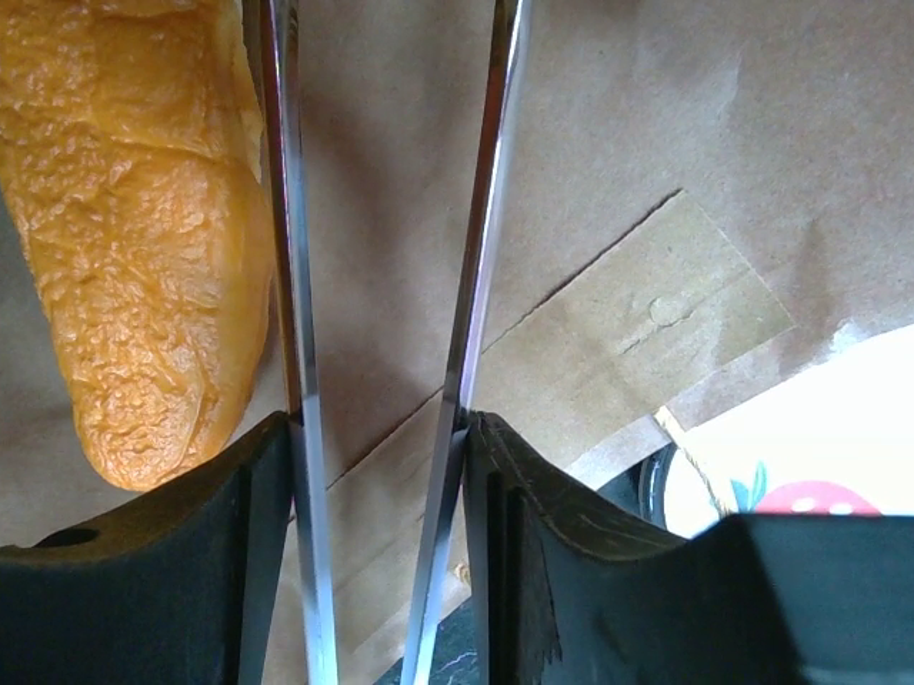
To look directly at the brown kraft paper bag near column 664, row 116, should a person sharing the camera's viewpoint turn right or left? right
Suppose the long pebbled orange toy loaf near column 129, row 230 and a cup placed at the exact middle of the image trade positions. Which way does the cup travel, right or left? left
